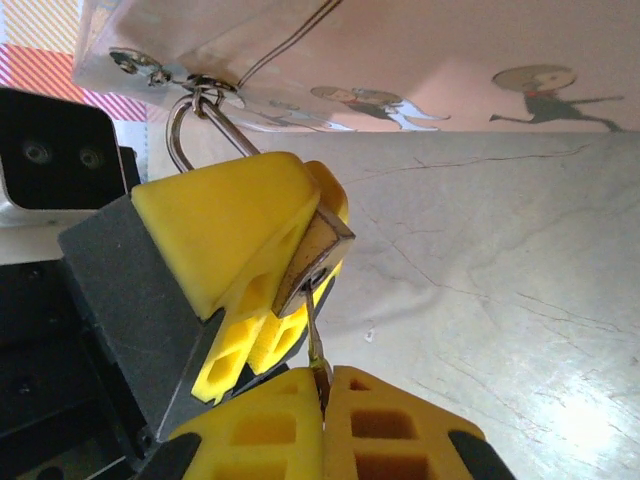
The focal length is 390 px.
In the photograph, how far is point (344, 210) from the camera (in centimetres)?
10.3

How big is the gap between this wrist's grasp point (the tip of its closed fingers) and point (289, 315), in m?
0.02

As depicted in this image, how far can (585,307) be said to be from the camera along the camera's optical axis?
122mm

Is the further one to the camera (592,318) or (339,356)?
(339,356)

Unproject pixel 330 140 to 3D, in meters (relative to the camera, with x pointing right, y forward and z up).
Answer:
(0.009, 0.222, 0.057)

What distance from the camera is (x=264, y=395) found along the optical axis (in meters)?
0.08

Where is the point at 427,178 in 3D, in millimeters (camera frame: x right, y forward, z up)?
(48, 168, 27)

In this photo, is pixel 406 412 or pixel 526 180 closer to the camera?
pixel 406 412

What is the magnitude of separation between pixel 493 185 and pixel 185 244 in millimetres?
113

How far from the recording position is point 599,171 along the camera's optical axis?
0.12 m

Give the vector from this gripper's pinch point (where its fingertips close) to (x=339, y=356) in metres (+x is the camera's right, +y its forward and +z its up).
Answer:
(0.013, 0.139, -0.033)

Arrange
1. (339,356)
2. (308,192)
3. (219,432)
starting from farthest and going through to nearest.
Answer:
(339,356) → (308,192) → (219,432)

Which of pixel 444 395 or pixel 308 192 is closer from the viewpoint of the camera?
pixel 308 192

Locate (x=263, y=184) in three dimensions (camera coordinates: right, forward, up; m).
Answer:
(-0.011, 0.087, 0.013)

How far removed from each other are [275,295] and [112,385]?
0.05m

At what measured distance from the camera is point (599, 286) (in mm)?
118

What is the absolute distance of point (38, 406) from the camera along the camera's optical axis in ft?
0.31

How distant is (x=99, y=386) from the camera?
10.6cm

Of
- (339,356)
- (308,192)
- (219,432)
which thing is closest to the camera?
(219,432)

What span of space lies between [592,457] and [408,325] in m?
0.08

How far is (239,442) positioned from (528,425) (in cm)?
11.9

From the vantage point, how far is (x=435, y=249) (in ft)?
0.55

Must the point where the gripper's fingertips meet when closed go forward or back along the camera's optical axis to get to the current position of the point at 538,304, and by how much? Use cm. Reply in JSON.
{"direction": "forward", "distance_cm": 4.1}

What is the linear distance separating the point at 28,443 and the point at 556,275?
157 mm

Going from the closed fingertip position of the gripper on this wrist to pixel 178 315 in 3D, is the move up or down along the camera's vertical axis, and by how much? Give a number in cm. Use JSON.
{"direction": "up", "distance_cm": 2.0}

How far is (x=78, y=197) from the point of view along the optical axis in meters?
0.14

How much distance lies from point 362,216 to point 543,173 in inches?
3.61
